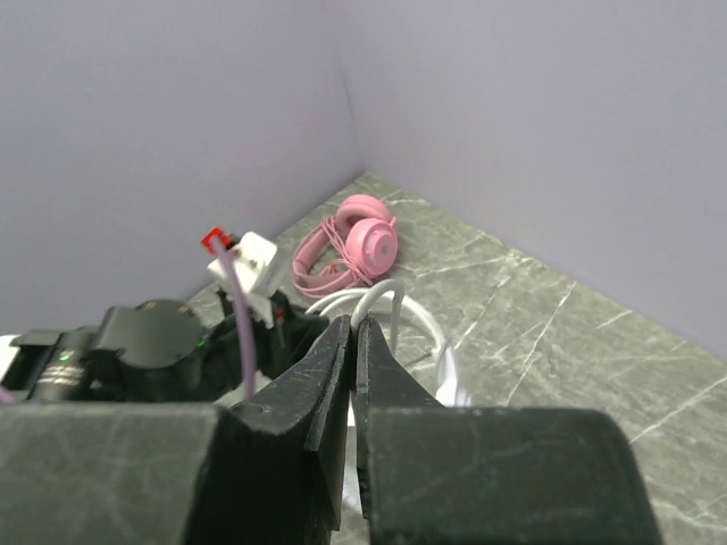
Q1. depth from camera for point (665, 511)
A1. 512 millimeters

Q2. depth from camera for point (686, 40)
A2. 423 millimeters

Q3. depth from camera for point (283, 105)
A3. 850 millimeters

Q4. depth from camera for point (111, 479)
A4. 31 millimeters

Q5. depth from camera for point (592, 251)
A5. 686 millimeters

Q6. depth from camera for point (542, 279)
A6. 756 millimeters

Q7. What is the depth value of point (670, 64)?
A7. 446 millimeters

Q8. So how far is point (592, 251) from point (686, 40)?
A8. 328 millimeters

